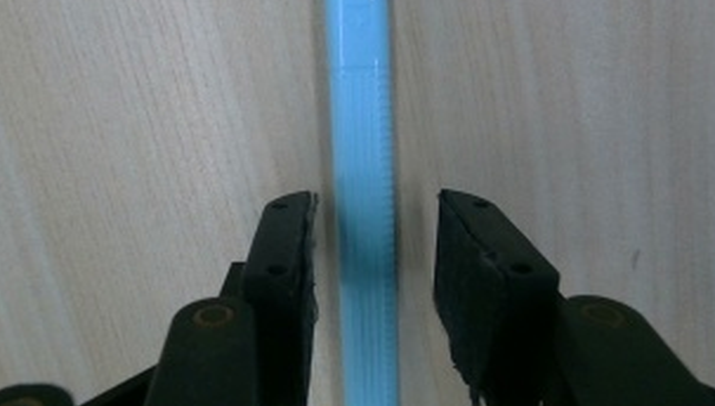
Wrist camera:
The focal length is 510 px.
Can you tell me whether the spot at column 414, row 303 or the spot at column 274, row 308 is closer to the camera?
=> The spot at column 274, row 308
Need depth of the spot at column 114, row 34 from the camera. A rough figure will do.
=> About 107 millimeters
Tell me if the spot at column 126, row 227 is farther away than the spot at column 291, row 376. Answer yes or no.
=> Yes
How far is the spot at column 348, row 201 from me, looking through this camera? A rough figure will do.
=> About 109 millimeters
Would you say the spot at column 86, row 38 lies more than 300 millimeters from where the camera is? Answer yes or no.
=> No
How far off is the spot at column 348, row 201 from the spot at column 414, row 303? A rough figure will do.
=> About 30 millimeters
